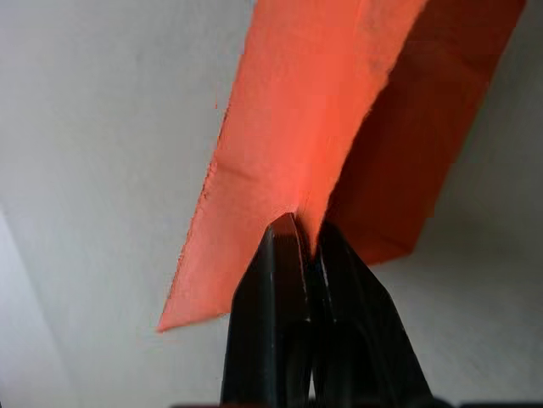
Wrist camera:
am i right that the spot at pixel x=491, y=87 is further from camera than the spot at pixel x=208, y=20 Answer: Nope
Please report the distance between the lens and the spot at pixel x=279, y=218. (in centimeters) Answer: 9.3
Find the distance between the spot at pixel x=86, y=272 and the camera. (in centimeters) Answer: 16.0
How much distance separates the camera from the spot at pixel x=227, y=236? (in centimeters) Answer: 11.2
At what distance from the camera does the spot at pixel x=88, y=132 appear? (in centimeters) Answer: 17.6
